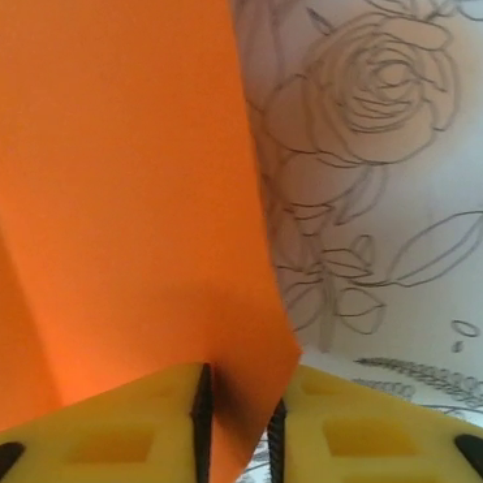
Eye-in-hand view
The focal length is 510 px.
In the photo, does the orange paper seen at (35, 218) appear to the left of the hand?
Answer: yes
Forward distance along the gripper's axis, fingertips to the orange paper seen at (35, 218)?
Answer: around 39mm
